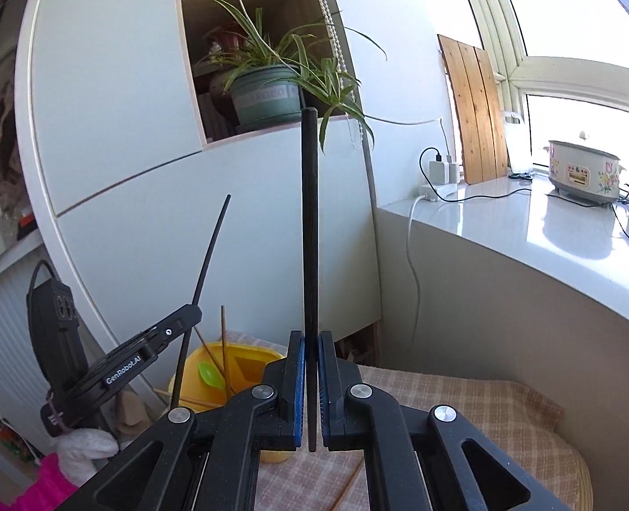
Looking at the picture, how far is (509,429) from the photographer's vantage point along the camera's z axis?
9.08 inches

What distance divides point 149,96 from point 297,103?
0.260 meters

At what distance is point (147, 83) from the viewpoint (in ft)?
0.996

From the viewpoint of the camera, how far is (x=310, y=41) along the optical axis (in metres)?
0.446

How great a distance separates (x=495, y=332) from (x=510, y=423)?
145 mm

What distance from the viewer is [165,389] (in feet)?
1.588

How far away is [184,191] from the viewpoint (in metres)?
0.396

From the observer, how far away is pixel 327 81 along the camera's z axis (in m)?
0.284

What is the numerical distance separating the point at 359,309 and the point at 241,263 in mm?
311

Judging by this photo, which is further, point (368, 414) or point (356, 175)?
point (356, 175)

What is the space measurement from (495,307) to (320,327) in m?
0.388

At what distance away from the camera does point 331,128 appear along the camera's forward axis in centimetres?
46.0

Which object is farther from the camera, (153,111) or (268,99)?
(268,99)

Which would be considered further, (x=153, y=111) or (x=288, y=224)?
(x=288, y=224)

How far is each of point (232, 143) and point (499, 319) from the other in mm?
496

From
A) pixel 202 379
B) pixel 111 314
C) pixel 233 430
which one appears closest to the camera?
pixel 233 430

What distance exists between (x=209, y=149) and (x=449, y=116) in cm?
54.7

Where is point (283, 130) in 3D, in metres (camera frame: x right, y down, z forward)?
(-0.052, -0.214, 0.428)

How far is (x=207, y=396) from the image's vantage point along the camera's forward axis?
29.4cm

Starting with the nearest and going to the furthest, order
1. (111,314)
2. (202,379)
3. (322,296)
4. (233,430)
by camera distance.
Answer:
(233,430), (202,379), (111,314), (322,296)

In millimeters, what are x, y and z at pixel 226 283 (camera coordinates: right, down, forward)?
(-162, 51, 480)

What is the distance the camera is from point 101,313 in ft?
1.267

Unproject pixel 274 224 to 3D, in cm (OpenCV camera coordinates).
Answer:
(-7.2, -5.5, 48.1)
